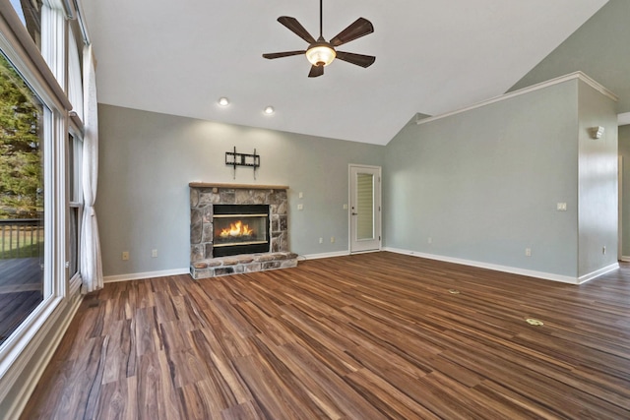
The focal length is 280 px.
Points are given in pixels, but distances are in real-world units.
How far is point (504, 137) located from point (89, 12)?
599 centimetres

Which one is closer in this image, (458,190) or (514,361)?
(514,361)

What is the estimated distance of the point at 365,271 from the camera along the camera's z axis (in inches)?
187

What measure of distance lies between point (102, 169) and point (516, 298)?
5816 millimetres

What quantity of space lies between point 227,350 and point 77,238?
2.75 m

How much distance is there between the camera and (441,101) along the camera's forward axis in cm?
583

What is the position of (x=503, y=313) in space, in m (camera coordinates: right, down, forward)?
(1.95, 1.07, 2.89)

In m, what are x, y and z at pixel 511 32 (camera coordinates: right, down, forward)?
(3.13, -2.83, 4.46)

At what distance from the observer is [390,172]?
6.88 m

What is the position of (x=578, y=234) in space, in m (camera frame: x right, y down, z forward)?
(3.73, 0.35, 3.97)

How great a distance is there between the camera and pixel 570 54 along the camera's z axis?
16.2 ft

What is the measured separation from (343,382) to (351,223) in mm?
4879

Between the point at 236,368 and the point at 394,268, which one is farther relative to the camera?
the point at 394,268

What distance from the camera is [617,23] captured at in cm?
448

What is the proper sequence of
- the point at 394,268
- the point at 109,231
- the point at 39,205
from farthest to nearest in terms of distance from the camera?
the point at 394,268 → the point at 109,231 → the point at 39,205

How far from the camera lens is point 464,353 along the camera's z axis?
209cm

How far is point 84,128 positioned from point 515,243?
6.41m

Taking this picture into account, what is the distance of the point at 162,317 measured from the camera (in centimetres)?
280

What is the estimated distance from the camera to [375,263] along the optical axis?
5473 mm

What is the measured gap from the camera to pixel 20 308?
1.92m

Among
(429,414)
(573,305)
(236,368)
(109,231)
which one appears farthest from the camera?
(109,231)

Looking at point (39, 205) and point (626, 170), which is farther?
point (626, 170)

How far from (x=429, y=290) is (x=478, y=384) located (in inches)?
79.4
